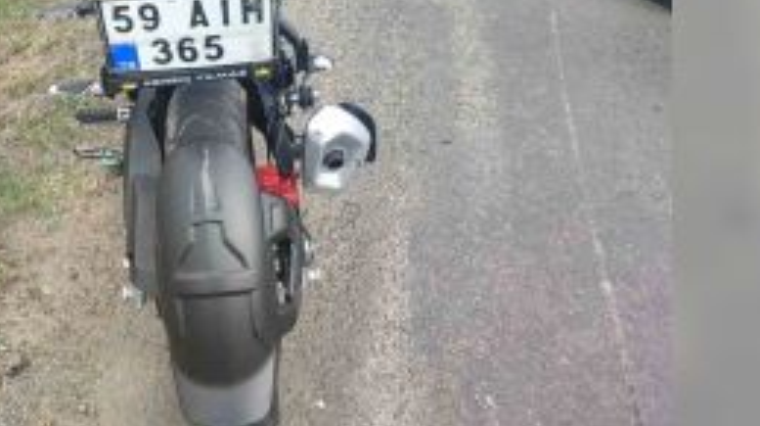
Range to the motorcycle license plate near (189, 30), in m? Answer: roughly 1.840 m
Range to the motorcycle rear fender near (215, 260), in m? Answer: roughly 1.729 m
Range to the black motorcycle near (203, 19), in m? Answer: roughly 1.833 m
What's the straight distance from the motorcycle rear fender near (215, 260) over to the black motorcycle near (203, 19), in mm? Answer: roughly 354 mm
